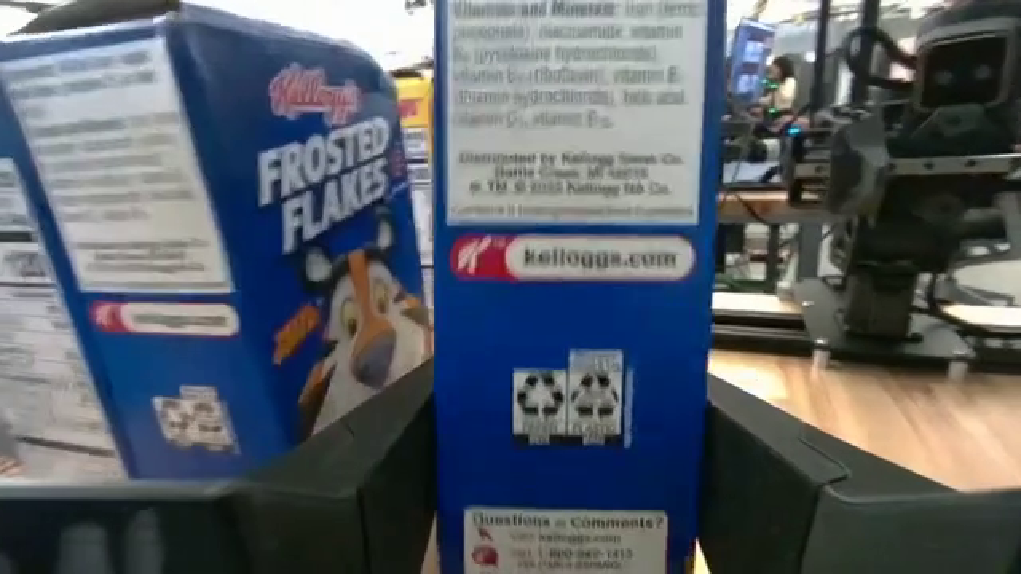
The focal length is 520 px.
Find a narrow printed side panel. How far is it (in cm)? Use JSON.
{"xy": [570, 319], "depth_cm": 7.5}
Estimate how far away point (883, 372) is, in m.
0.479
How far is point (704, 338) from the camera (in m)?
0.075
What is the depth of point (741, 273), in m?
2.856
